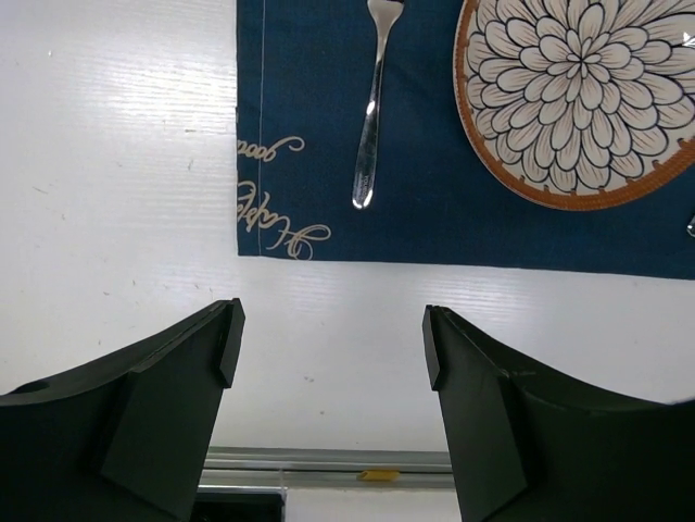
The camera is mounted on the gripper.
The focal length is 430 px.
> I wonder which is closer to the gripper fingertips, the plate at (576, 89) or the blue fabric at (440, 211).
the blue fabric
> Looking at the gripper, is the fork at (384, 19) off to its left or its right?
right
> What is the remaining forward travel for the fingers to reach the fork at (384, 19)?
0.233 meters
